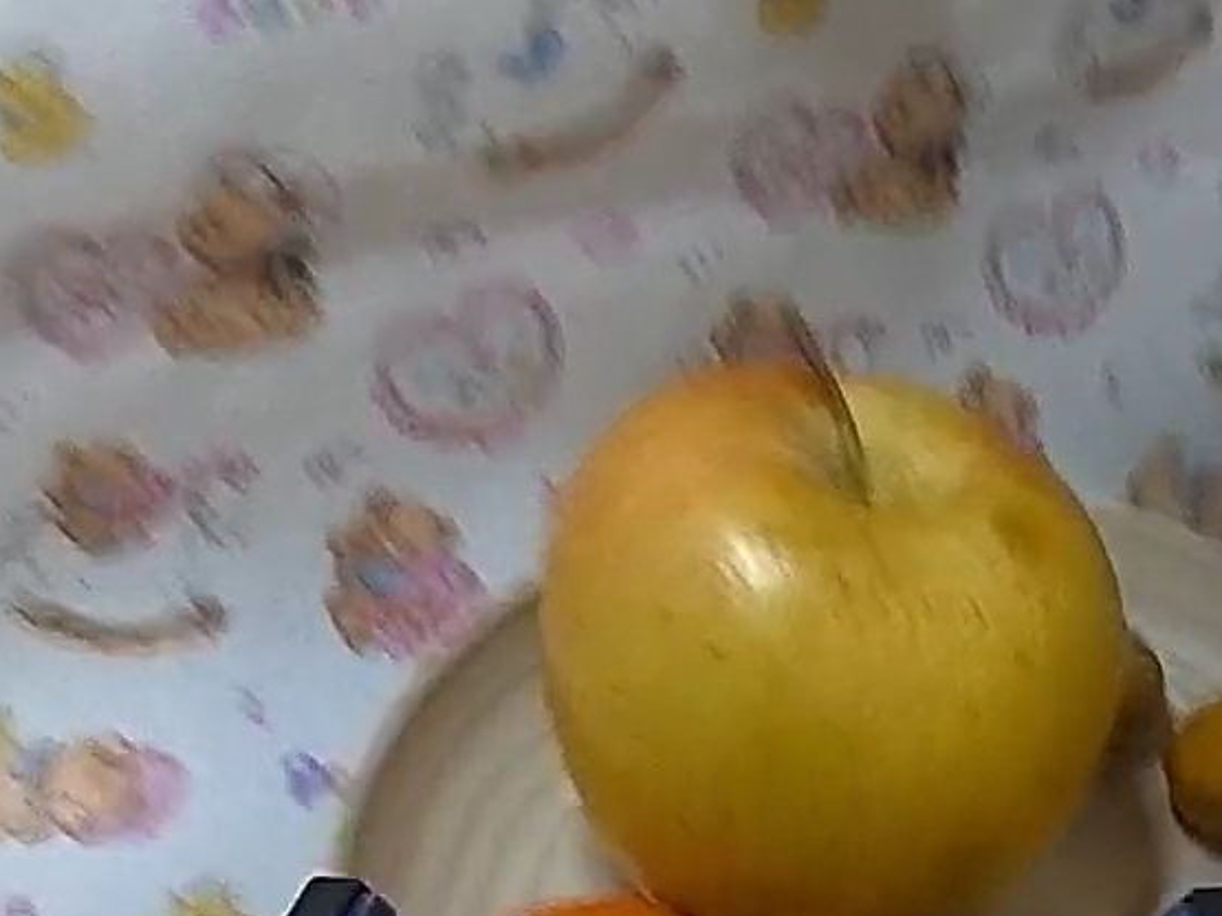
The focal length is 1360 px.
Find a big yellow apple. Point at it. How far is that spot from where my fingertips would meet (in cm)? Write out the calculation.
Where the fingertips would meet: pixel (760, 902), depth ≈ 13.1 cm
Big yellow apple: pixel (826, 624), depth ≈ 16.8 cm
Ahead = object depth - fingertip depth = 16.8 - 13.1 = 3.7 cm
Right of the fingertips ≈ 0.8 cm
Down from the fingertips ≈ -2.6 cm
Total distance = sqrt(ahead^2 + right^2 + down^2) = sqrt(3.7^2 + 0.8^2 + (-2.6)^2) = 4.6 cm
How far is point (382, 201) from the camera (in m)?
0.220
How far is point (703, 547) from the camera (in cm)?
17.3
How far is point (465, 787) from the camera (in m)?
0.221
